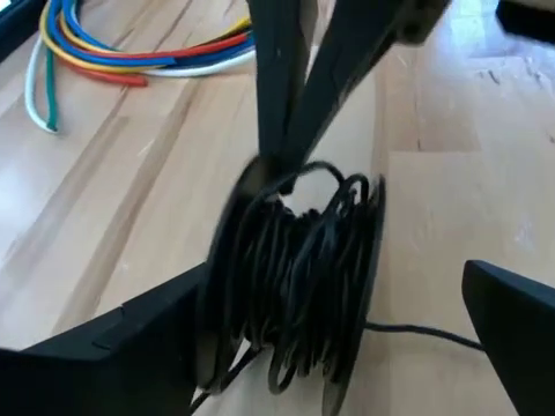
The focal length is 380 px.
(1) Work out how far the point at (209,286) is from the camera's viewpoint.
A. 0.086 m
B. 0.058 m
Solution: A. 0.086 m
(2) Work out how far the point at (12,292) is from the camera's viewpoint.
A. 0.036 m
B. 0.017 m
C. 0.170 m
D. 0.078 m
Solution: C. 0.170 m
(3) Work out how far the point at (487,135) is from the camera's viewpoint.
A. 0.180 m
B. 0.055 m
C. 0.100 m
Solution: A. 0.180 m
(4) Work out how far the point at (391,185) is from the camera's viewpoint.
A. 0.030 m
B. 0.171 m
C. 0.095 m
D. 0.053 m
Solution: B. 0.171 m
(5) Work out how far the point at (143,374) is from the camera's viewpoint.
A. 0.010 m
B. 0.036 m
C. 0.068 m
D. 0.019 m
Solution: C. 0.068 m
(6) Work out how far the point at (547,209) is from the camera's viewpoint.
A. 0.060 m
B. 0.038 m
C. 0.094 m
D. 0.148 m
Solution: D. 0.148 m
